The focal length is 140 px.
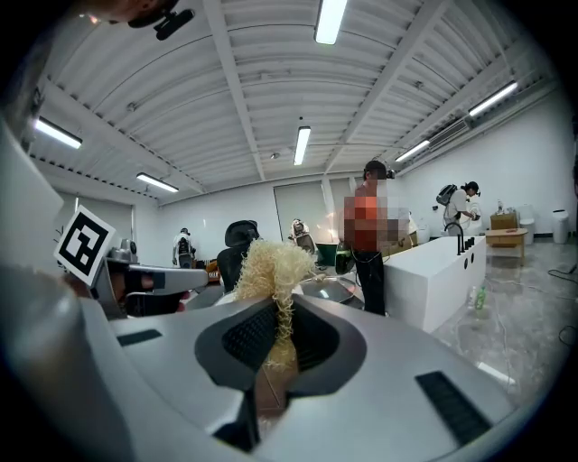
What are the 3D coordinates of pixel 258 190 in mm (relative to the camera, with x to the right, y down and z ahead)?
(-865, -1147, 4100)

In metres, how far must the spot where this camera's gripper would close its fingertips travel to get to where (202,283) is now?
0.11

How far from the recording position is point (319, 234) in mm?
4194

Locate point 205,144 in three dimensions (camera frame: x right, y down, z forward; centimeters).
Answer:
(-153.1, -156.8, 211.6)

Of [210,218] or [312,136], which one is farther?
[210,218]

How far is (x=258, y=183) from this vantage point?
4.12 m

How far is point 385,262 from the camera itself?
1.24 meters

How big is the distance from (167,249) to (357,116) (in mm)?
6173

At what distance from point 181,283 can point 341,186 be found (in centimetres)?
481.6

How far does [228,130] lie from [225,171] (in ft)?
5.12

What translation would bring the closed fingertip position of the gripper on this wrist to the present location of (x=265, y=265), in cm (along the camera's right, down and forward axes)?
(-1.1, -2.1, 0.5)

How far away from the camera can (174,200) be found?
12.360ft

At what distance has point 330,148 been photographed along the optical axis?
9.899 ft

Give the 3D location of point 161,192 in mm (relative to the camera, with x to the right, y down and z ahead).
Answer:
(-4025, -1129, 3386)

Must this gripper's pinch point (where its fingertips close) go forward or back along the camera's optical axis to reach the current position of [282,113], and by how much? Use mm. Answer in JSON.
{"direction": "forward", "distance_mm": 1683}

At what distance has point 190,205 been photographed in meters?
3.89

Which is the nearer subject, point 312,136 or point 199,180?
point 312,136

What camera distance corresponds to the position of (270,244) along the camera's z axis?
0.383 feet

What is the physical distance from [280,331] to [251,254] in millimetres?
71

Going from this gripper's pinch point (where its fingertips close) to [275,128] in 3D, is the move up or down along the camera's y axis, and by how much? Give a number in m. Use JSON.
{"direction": "up", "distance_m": 1.842}

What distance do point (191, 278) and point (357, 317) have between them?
16.8cm

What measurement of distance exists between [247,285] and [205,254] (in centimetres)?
448.3

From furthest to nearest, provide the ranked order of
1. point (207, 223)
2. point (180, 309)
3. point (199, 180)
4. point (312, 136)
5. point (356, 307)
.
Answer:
point (207, 223)
point (199, 180)
point (312, 136)
point (356, 307)
point (180, 309)

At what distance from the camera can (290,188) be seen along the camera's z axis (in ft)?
13.94

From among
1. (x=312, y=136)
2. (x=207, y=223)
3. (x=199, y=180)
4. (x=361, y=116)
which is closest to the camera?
(x=361, y=116)

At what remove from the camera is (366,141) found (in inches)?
106.68

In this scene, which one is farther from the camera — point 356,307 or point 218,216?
point 218,216
